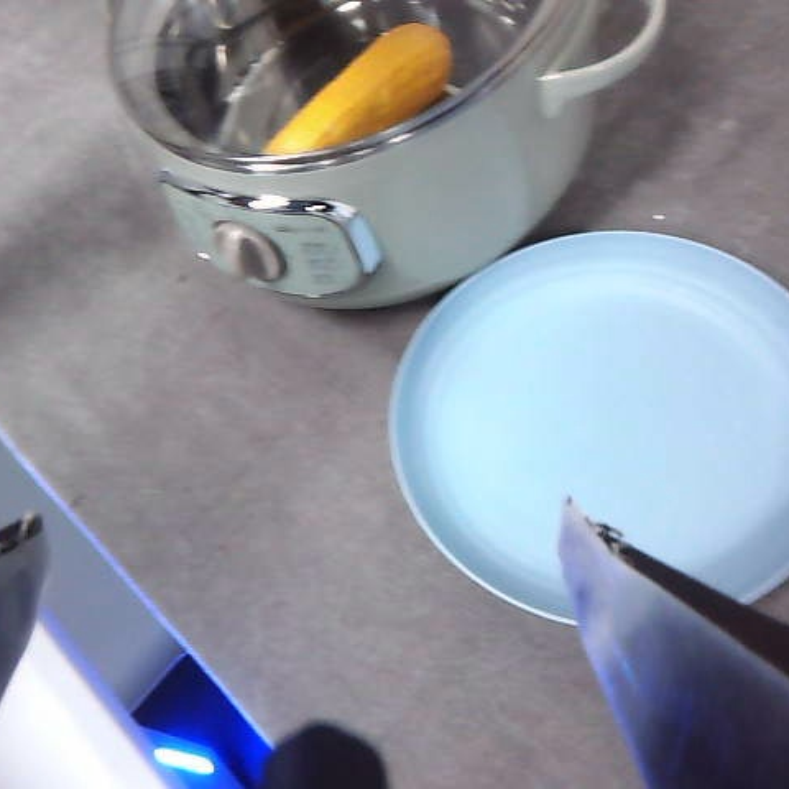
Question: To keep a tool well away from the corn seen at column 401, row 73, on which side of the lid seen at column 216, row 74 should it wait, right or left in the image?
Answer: Left.

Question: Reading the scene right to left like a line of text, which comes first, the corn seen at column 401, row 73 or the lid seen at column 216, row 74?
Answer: The corn.

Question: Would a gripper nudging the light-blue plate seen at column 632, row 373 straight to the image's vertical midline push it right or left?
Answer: Left.

